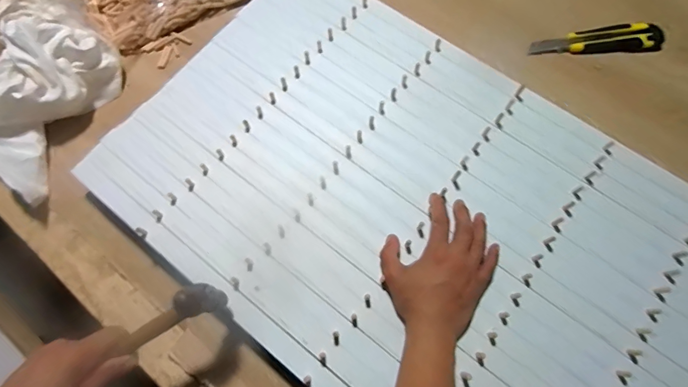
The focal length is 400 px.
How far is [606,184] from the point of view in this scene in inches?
19.27

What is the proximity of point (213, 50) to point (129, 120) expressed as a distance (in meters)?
0.15

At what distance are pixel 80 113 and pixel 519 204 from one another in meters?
0.62

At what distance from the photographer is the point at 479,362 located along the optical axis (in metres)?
0.43

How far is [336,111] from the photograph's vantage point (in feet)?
1.74

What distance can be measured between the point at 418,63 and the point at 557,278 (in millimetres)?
321

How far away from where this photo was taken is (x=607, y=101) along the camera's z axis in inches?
23.39

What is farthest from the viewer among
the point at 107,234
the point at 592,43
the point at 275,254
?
the point at 592,43

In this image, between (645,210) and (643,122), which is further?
(643,122)

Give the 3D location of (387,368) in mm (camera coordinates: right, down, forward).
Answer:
(46, 185, 422)

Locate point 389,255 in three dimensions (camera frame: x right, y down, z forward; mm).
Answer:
(51, 69, 444)

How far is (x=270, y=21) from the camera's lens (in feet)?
1.86

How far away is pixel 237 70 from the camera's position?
1.768 feet

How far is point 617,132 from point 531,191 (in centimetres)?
21.0

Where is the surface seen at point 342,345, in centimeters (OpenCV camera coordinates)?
(-0.2, 16.6, 43.6)

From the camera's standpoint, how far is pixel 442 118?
52.5cm

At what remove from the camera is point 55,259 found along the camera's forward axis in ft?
1.72

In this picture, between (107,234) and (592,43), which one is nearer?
(107,234)

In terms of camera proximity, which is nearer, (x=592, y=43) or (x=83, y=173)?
(x=83, y=173)

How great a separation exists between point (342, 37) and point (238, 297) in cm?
37.8

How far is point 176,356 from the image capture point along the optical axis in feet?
1.56

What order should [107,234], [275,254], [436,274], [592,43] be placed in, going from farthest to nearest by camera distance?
[592,43]
[107,234]
[275,254]
[436,274]

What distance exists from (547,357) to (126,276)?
51.4cm
